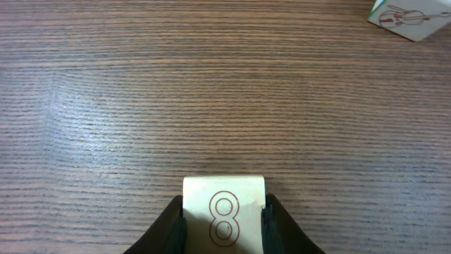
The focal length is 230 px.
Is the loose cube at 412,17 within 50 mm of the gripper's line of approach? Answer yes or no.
No
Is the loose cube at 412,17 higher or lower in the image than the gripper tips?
Higher
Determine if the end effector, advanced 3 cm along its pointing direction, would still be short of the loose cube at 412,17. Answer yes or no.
Yes
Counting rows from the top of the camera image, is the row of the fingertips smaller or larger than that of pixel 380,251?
Smaller
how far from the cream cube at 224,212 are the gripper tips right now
Approximately 13 mm
